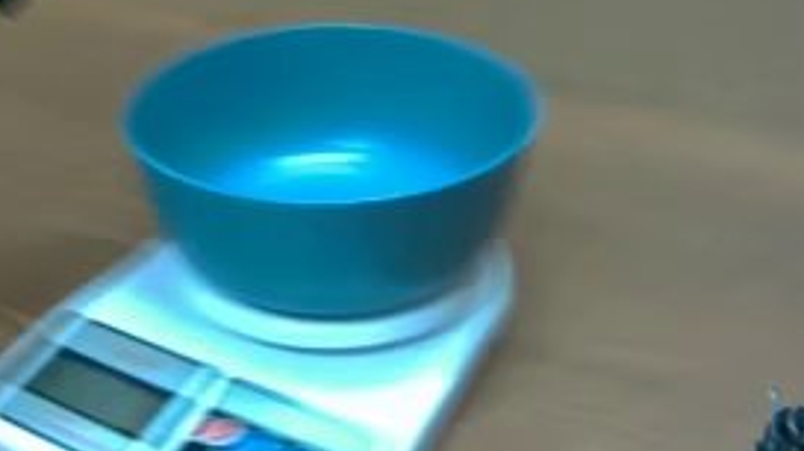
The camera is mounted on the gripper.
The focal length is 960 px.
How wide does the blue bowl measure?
~13.4 centimetres

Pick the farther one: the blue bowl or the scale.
The blue bowl

